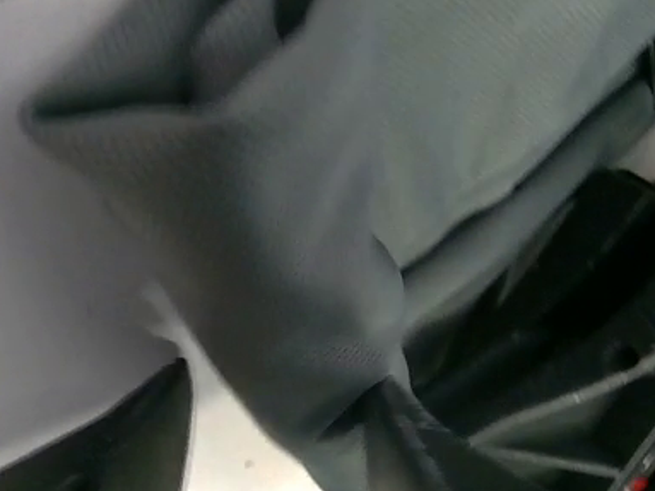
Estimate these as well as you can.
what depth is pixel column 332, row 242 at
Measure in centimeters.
Estimated at 12.1 cm.
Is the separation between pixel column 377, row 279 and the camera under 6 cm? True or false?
False
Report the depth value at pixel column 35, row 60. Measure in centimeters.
8.9 cm from the camera.
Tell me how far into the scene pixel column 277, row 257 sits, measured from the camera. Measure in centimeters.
Somewhere near 11.3 cm.
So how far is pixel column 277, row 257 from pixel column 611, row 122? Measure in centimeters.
approx 13.9 cm
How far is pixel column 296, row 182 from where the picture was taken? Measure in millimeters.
Roughly 109 mm.
